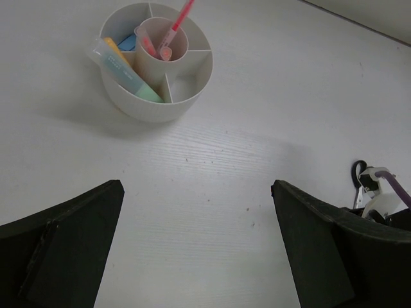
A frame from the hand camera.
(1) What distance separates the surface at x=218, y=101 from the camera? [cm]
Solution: 44.6 centimeters
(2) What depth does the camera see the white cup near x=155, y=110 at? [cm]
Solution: 33.1 centimeters
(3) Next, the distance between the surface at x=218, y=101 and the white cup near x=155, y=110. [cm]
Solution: 14.9 centimeters
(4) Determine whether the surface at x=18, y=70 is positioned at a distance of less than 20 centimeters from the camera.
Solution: No
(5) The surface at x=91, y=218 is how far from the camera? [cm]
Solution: 11.0 centimeters
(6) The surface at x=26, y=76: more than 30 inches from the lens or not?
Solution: No
